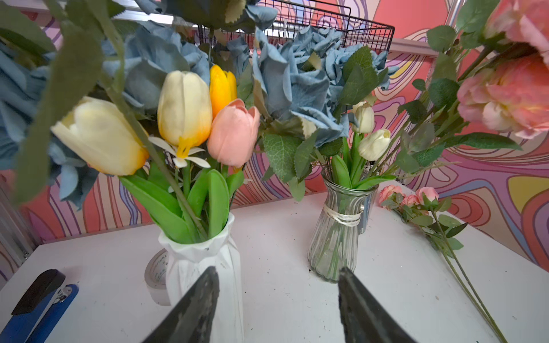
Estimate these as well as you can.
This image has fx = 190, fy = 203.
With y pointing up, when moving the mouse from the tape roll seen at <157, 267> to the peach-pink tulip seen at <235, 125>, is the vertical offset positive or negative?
Positive
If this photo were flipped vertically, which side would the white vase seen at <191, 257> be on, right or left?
Left
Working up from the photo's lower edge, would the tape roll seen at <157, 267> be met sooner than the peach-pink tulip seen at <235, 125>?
Yes
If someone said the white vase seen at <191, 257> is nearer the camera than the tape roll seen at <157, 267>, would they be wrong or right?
Right
